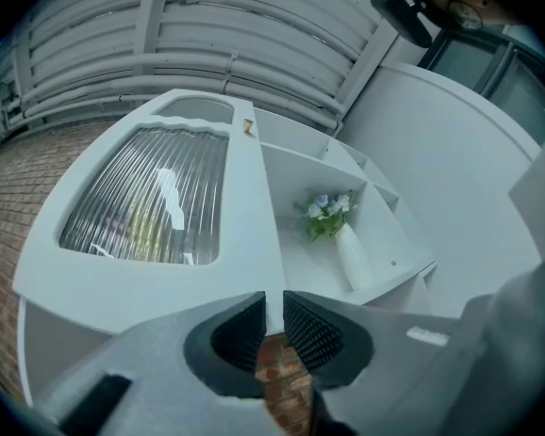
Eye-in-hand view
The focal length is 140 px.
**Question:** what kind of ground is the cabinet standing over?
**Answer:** It's on reddish-brown brick paving.

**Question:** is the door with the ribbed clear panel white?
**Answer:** Yes, its frame is white.

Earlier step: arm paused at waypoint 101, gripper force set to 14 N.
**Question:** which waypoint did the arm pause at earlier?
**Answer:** It paused at waypoint 101.

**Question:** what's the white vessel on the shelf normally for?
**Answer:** Holding flowers

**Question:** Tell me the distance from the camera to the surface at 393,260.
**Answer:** Approximately 32.7 centimeters.

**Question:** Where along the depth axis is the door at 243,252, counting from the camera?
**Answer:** Approximately 12.7 centimeters.

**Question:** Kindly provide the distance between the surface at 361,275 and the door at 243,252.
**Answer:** Approximately 36.3 centimeters.

